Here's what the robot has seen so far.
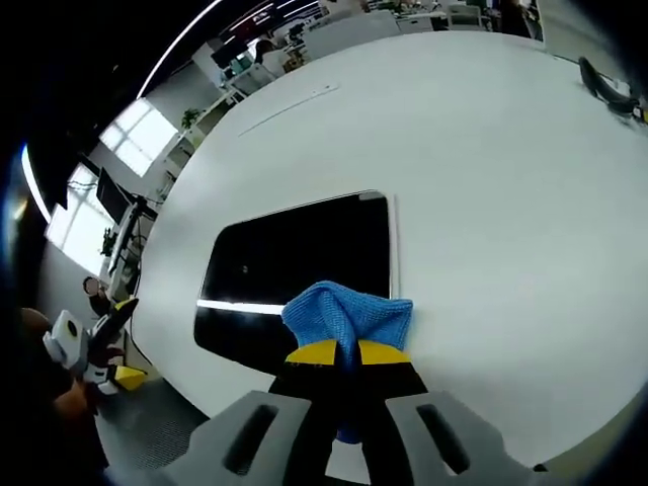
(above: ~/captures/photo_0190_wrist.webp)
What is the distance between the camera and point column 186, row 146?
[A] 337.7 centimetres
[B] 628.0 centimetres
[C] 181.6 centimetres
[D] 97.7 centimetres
A
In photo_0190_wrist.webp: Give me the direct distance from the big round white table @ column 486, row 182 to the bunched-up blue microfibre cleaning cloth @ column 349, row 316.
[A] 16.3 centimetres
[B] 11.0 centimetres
A
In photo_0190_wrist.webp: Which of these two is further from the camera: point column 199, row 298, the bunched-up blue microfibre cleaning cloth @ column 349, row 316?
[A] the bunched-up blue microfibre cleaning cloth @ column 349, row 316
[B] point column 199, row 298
B
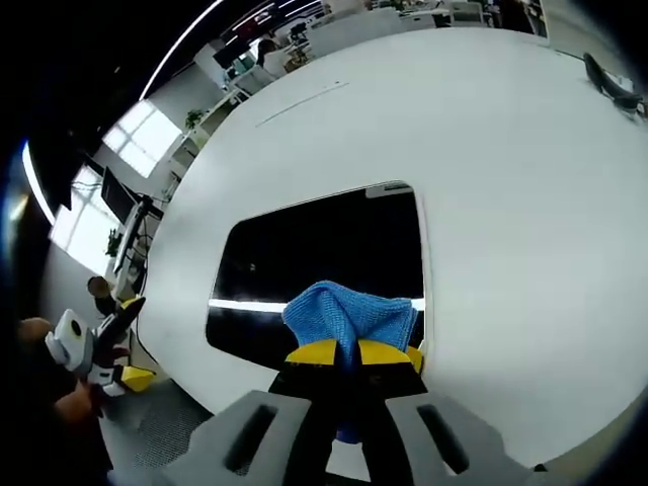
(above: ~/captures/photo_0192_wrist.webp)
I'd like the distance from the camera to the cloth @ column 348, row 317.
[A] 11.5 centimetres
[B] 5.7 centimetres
A
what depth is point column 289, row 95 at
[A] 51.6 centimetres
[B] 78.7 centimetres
A
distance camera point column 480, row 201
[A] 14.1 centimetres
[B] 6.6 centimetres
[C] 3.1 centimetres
A
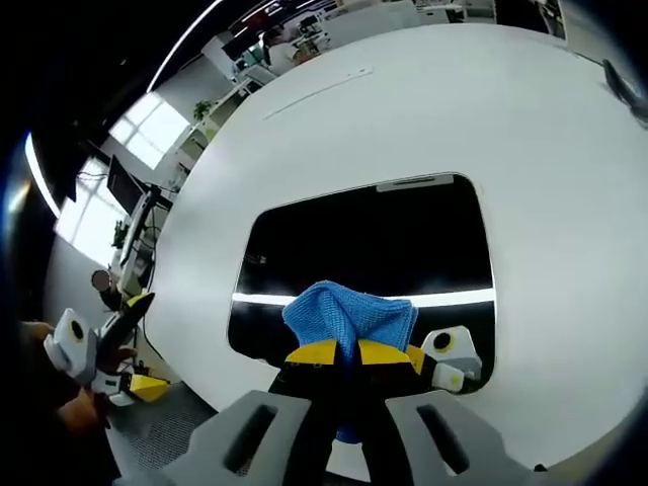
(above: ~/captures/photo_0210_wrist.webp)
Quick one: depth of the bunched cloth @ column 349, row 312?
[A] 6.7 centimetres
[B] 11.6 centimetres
B
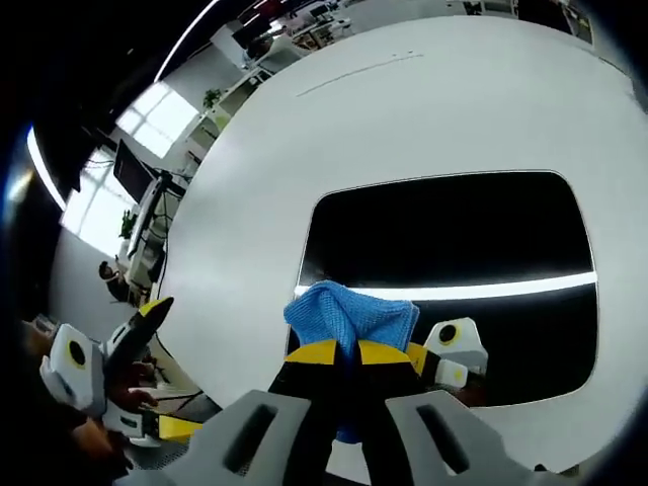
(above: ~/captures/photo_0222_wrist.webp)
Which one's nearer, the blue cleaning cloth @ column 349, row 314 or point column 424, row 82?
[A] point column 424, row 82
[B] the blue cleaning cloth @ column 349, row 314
B
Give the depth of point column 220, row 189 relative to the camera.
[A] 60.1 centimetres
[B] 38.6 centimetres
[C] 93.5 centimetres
B
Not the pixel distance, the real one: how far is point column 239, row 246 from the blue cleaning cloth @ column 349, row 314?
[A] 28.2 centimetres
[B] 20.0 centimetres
B
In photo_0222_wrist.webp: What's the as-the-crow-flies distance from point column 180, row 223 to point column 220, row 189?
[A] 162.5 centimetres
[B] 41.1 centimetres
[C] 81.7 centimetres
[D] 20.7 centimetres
D
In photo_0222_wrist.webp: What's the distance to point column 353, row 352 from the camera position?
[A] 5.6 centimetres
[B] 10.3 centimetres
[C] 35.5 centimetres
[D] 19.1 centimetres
B
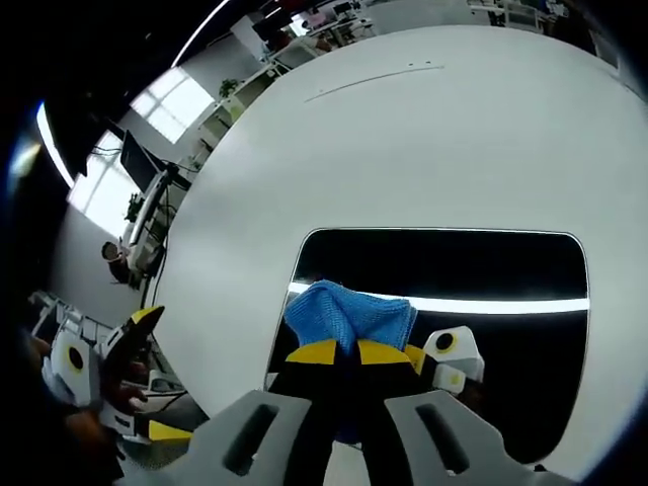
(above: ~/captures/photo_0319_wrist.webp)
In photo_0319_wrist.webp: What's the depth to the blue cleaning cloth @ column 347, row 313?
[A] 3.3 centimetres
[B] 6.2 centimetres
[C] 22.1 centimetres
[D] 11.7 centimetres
D
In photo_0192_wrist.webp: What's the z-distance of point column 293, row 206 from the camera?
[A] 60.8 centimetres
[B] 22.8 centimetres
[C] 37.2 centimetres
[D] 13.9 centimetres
B
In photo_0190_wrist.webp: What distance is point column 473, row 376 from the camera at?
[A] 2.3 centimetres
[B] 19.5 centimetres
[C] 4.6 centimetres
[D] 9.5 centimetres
D
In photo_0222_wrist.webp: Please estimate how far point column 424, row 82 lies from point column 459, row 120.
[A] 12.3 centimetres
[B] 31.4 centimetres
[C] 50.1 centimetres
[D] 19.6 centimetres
A
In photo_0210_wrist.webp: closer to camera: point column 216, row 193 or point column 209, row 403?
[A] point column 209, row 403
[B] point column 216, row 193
A
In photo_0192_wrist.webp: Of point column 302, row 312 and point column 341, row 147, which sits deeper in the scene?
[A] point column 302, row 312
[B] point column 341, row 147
B
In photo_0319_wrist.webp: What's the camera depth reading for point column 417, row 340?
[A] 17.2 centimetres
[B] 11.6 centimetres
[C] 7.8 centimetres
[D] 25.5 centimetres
B
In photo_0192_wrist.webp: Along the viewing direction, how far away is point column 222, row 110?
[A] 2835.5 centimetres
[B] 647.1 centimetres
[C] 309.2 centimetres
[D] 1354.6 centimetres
C
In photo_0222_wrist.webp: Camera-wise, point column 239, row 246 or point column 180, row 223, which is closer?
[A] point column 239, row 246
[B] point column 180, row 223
A
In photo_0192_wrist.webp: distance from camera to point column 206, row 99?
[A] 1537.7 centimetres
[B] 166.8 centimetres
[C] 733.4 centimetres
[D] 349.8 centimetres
D
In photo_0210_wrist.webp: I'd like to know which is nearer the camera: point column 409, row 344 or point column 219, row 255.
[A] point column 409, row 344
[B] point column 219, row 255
A
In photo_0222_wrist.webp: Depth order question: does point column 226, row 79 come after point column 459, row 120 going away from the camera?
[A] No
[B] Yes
B
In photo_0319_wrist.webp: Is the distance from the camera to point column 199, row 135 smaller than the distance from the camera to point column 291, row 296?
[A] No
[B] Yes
A
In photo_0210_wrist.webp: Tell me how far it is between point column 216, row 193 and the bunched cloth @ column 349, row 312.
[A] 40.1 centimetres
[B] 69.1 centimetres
A
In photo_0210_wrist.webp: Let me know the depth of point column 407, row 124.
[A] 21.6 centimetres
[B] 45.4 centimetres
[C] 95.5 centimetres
A
